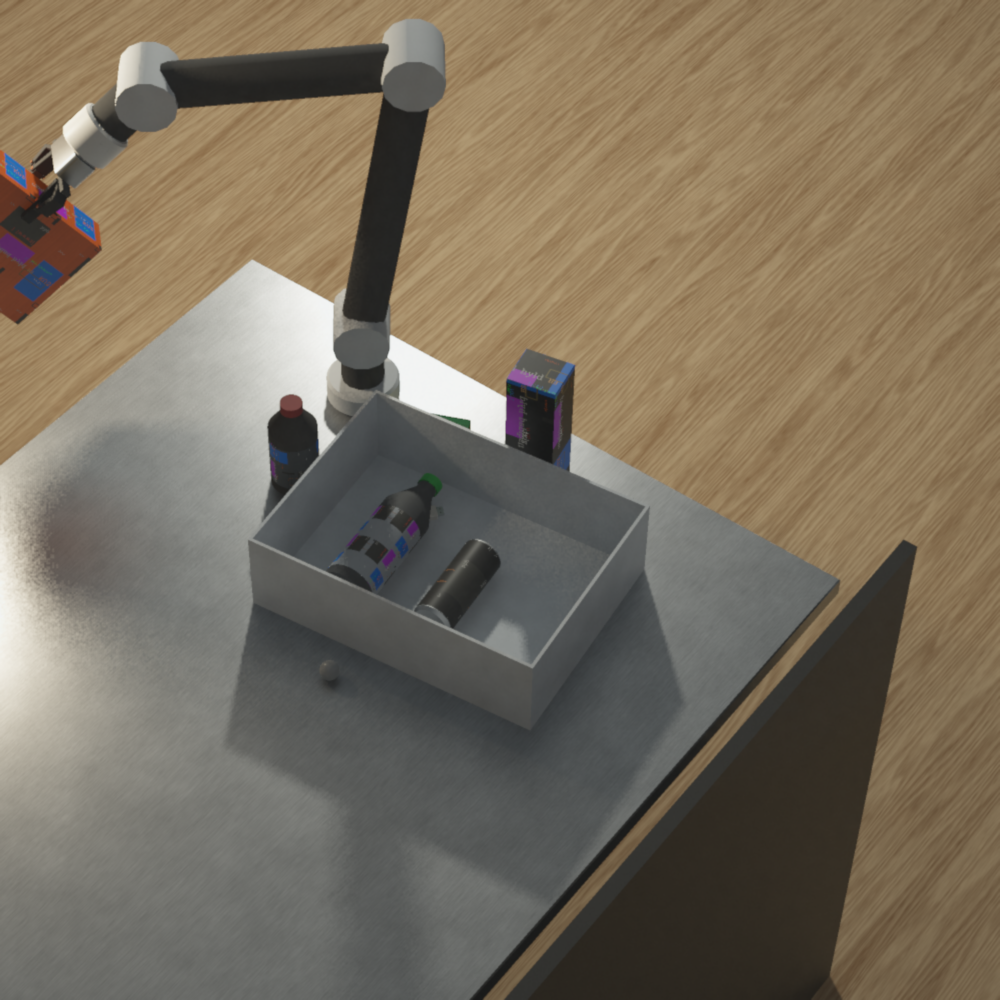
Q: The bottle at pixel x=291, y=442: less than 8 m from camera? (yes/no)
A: Yes
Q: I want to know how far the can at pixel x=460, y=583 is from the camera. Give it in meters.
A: 3.22
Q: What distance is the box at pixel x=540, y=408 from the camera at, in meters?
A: 3.26
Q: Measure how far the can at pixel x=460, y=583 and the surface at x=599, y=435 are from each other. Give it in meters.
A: 1.48
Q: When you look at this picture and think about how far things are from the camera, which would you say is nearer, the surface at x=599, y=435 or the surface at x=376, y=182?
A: surface at x=376, y=182
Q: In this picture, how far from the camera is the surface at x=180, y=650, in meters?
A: 3.21
